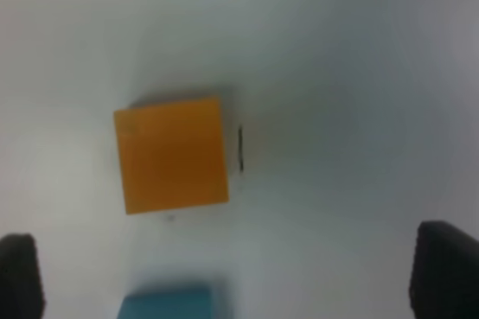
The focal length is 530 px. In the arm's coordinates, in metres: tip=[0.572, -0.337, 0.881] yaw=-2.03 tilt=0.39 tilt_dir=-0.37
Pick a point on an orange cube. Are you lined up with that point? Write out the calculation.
Orange cube: pixel (174, 155)
Spot straight below the gripper: (210, 200)
Error right in the picture ≈ -0.014 m
Error up in the picture ≈ 0.018 m
Picture right, in the arm's axes = (cos(yaw), sin(yaw)) = (cos(-2.03), sin(-2.03)) = (-0.443, -0.896)
Picture up, in the arm's axes = (-sin(yaw), cos(yaw)) = (0.896, -0.443)
Move = error right × picture right + error up × picture up = -0.014 × (-0.443, -0.896) + 0.018 × (0.896, -0.443) = (0.022, 0.005) m
Goal = tip + move = (0.572, -0.337) + (0.022, 0.005) = (0.594, -0.332) m
Distance to move = √(0.022² + 0.005²) = 0.023 m
Lined up (within 0.02 m)? 0.023 ≥ 0.02, so no
